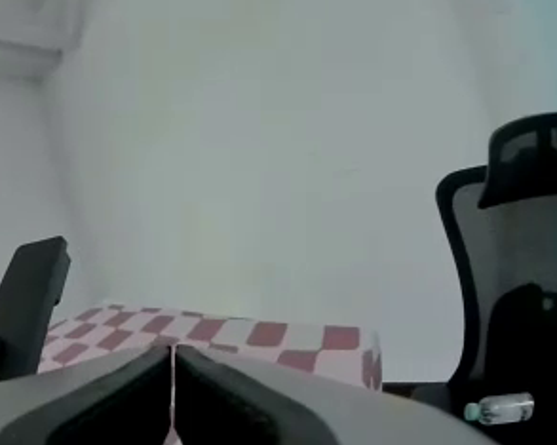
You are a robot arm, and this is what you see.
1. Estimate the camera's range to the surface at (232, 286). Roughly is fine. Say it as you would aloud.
one hundred twenty-nine centimetres
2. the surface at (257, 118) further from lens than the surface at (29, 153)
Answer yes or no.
no
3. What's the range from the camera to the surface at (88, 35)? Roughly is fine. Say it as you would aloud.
one hundred thirteen centimetres
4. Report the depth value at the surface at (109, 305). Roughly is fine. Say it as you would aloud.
seventy-six centimetres
